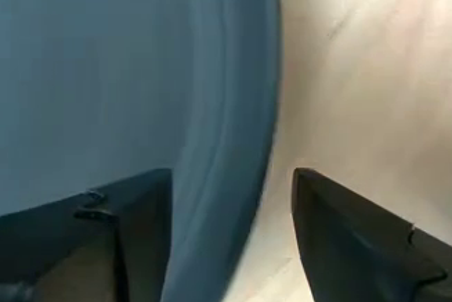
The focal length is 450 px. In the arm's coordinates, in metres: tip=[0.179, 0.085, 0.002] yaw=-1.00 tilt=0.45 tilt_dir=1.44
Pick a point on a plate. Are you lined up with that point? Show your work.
Plate: at (6, 11)
Going straight down, the gripper lands at: (233, 178)
Gap right in the image: about -0.071 m
Gap up in the image: about 0.049 m
Image right, in the arm's axes = (cos(yaw), sin(yaw)) = (cos(-1.00), sin(-1.00)) = (0.540, -0.841)
Image up, in the arm's axes = (-sin(yaw), cos(yaw)) = (0.841, 0.540)
Move = gap right * image right + gap up * image up = -0.071 * (0.540, -0.841) + 0.049 * (0.841, 0.540) = (0.003, 0.086) m
Goal = tip + move = (0.179, 0.085) + (0.003, 0.086) = (0.182, 0.171) m
Distance to move = sqrt(0.003^2 + 0.086^2) = 0.086 m
Lined up (within 0.02 m)? 0.086 >= 0.02, so no
